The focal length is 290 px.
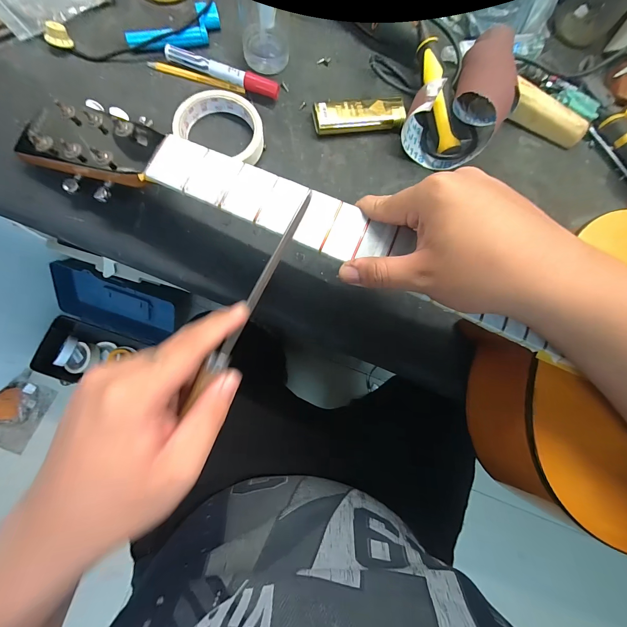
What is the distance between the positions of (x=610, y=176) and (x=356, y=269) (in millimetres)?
428

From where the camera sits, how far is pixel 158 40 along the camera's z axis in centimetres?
32.6

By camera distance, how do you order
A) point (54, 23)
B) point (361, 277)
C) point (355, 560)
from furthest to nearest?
point (54, 23)
point (355, 560)
point (361, 277)

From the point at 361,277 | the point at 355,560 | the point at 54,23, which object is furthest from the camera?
the point at 54,23

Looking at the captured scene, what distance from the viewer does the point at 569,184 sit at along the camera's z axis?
367 millimetres

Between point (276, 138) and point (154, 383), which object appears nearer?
point (154, 383)

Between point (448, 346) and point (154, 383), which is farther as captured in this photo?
point (448, 346)

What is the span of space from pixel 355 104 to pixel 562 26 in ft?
1.188

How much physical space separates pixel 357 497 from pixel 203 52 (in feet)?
1.900

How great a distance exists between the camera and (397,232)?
0.233m

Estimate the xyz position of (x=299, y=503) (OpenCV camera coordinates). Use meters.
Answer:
(-0.016, 0.217, 0.326)

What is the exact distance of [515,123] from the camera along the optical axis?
36.8 centimetres

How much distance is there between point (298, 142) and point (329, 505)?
1.403 ft

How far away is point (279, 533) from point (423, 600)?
0.453 ft

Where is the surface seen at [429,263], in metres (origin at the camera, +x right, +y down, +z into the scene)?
(0.075, -0.033, 0.186)

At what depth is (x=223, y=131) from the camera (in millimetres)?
330

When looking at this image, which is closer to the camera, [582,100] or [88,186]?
[88,186]

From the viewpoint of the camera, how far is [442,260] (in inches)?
7.09

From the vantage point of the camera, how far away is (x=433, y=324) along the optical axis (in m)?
0.331

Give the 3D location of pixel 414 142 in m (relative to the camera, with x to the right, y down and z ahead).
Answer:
(0.124, -0.210, 0.350)

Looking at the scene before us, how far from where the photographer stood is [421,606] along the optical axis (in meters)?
0.207

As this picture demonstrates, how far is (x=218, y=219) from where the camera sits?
297mm

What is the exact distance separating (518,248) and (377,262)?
0.271 feet
